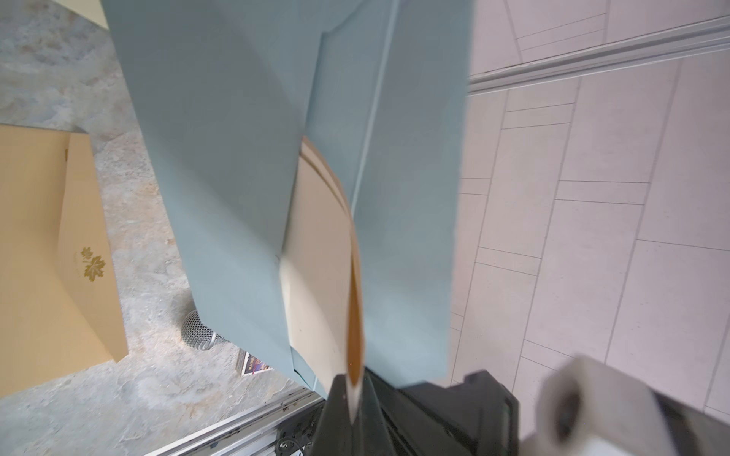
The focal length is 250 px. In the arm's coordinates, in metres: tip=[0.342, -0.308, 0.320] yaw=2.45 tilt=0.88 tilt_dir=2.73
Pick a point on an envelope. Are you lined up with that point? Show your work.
Envelope: at (62, 325)
Spot straight below the gripper: (150, 243)
Offset right in the image ~ -0.080 m
Offset up in the image ~ -0.061 m
Image right, in the arm's axes = (cos(yaw), sin(yaw)) = (cos(2.45), sin(2.45)) = (-0.770, 0.638)
Image up, in the arm's axes = (-sin(yaw), cos(yaw)) = (-0.638, -0.770)
Move = offset right * image right + offset up * image up = -0.080 * (-0.770, 0.638) + (-0.061) * (-0.638, -0.770) = (0.101, -0.004) m
Target = tip + move = (0.342, -0.308) + (0.101, -0.004) = (0.443, -0.312) m
Distance to move = sqrt(0.101**2 + (-0.004)**2) = 0.101 m
Lined up (within 0.02 m)? 0.101 >= 0.02, so no
